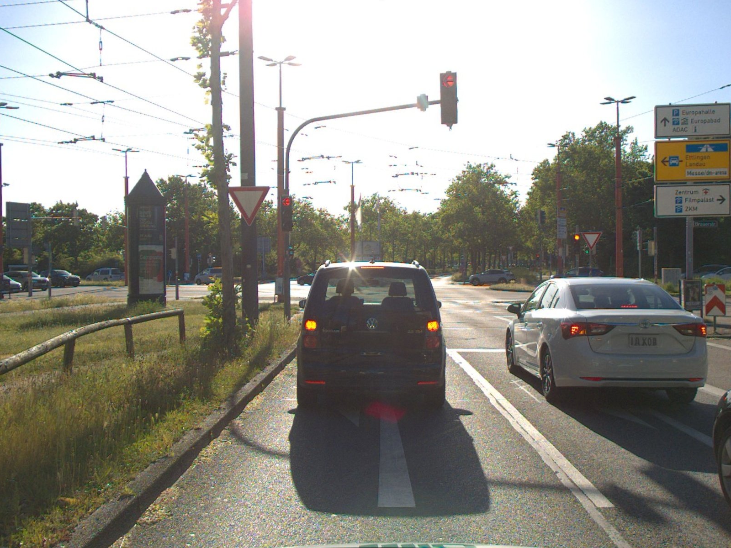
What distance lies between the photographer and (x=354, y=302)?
9700mm

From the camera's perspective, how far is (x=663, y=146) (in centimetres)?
2226

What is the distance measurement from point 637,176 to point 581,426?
69679mm

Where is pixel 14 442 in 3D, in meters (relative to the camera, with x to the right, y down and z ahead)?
(-2.29, 1.05, 4.86)

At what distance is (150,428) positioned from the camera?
637 centimetres

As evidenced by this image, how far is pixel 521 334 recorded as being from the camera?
1091cm

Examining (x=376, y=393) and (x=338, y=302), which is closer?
(x=376, y=393)

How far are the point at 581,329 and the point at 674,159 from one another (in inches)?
631

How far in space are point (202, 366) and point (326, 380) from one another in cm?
266

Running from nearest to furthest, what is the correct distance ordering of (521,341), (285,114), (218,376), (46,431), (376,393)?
(46,431)
(376,393)
(218,376)
(521,341)
(285,114)

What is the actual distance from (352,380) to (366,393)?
1287 millimetres

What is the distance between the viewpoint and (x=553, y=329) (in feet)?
29.1

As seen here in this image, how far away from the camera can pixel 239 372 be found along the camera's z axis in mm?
9981

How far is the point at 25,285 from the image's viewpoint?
209ft

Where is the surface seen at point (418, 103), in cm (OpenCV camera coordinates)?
(123, -380, 1717)

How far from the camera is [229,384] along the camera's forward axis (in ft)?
29.6

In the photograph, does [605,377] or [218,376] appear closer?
[605,377]

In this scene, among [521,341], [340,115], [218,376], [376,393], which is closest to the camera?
[376,393]

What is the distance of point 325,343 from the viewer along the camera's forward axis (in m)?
8.06

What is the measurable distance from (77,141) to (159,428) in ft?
58.4

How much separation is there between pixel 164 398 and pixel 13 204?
51593mm

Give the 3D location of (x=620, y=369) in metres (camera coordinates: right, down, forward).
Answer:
(2.79, 1.00, 8.04)

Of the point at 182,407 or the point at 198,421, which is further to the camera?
the point at 182,407
